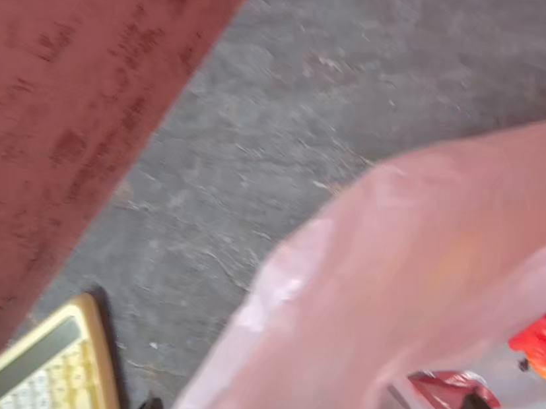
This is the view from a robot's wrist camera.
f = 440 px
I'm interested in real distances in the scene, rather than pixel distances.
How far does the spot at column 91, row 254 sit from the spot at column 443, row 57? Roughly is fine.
39 cm

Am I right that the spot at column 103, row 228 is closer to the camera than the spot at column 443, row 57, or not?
No

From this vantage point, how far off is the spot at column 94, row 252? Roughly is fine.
47 cm

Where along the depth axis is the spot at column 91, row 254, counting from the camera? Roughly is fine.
47 cm

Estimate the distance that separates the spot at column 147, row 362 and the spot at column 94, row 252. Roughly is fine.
13 cm

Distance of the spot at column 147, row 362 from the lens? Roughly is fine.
39 cm

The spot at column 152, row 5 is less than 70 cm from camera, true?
Yes

